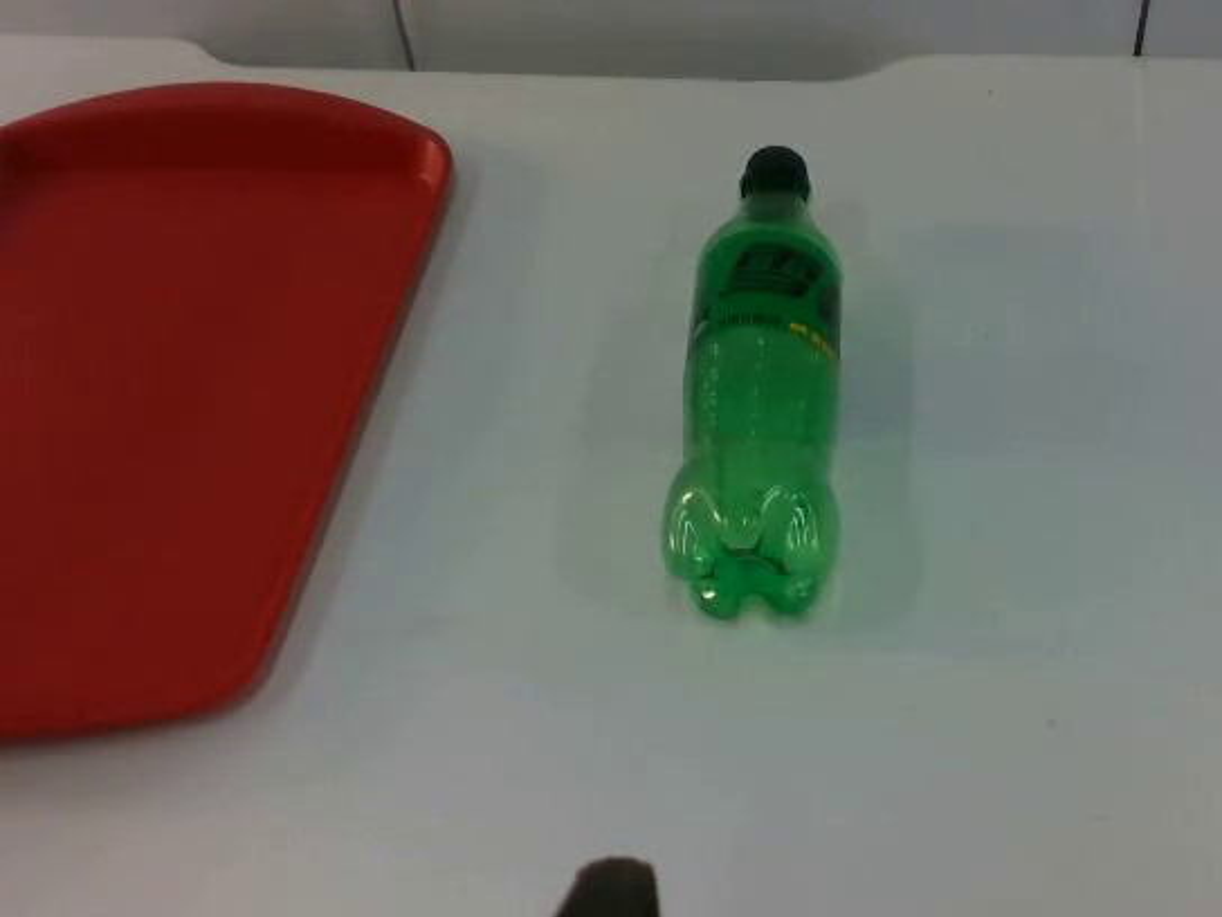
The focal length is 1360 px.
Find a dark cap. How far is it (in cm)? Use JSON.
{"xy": [776, 169], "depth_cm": 59.1}
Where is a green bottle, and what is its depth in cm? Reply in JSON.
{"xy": [751, 515], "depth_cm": 45.4}
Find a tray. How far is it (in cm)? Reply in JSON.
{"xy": [216, 241], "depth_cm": 65.5}
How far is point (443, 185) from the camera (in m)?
0.657
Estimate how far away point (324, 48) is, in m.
0.779
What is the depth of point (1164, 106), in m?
0.681
